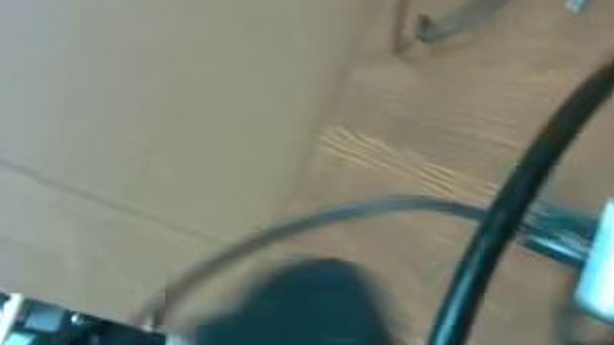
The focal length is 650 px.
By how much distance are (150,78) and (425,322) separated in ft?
1.597

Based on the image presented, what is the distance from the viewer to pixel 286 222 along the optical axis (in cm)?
94.7

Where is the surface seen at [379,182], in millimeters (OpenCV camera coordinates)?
(89, 12, 772)

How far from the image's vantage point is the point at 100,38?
2.786 feet

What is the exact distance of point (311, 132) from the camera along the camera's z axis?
970mm

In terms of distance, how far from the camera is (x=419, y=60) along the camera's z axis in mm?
802

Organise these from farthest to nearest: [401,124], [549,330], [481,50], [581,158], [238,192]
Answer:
[238,192], [401,124], [481,50], [581,158], [549,330]

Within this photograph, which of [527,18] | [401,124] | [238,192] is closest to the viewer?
[527,18]

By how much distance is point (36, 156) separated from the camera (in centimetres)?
84.6

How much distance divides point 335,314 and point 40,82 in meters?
0.731

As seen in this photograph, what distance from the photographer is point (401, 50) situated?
0.843m

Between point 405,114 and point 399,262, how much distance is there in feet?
0.646

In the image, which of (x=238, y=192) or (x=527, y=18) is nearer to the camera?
(x=527, y=18)

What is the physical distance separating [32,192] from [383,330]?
2.481ft

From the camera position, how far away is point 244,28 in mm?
909

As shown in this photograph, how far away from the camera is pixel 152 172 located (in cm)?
90.0

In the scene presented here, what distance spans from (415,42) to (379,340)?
689mm

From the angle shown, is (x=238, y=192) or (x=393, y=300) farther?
(x=238, y=192)

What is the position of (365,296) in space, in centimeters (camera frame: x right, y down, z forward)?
(1.8, 3.7, 19.2)

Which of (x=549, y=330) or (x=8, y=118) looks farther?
(x=8, y=118)

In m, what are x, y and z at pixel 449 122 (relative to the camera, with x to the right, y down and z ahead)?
(0.156, -0.054, 0.695)

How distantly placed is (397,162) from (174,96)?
31.8 centimetres

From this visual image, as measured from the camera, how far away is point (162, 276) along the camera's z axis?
930 millimetres
